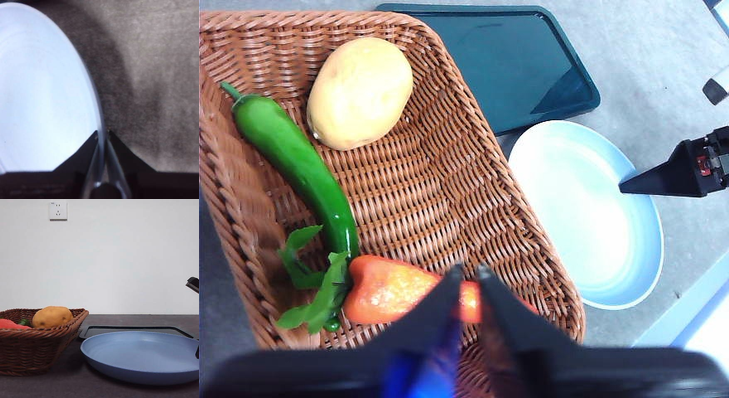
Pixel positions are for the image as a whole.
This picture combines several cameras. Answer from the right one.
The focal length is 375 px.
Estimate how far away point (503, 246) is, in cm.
29.6
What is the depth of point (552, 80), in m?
0.47
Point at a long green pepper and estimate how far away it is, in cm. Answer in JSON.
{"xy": [294, 153], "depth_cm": 24.5}
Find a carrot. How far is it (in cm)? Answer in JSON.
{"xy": [393, 290], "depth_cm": 21.7}
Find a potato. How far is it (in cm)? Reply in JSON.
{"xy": [361, 93], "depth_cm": 25.3}
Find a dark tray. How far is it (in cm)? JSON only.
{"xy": [518, 62], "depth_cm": 45.3}
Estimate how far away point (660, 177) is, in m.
0.40
